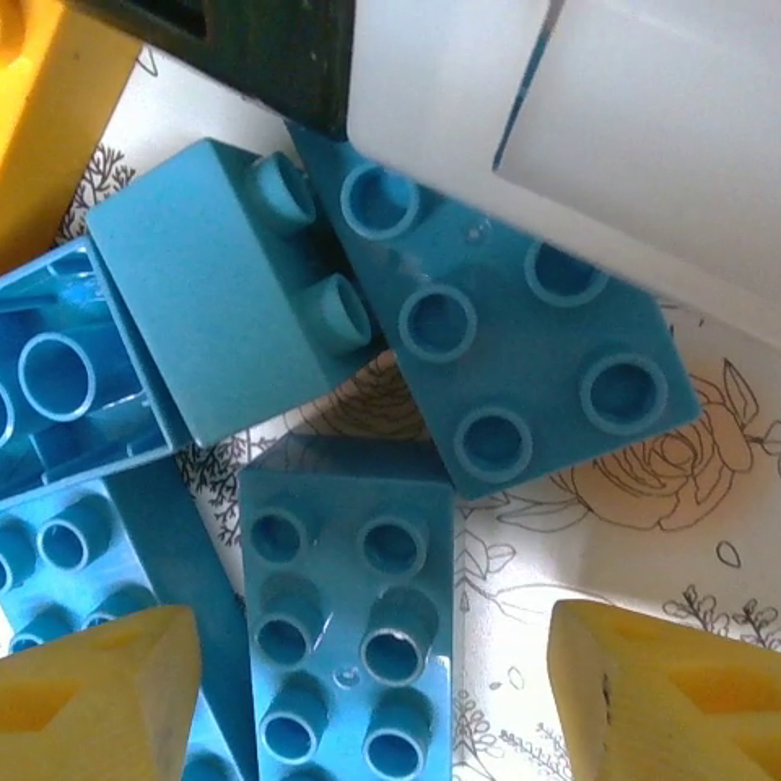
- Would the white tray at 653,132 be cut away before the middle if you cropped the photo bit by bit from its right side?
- yes
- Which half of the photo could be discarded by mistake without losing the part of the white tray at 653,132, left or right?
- left
